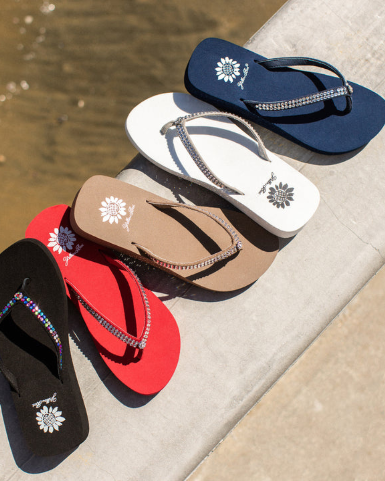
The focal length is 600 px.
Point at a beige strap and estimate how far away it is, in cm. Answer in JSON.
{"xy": [204, 260], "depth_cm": 69.1}
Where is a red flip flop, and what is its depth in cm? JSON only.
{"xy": [112, 306], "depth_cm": 71.7}
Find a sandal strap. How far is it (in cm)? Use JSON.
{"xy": [196, 154], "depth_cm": 71.2}
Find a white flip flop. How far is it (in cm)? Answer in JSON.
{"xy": [222, 159], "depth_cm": 74.5}
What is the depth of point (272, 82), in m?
0.764
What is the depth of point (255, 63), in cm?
76.6
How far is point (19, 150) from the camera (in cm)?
88.4
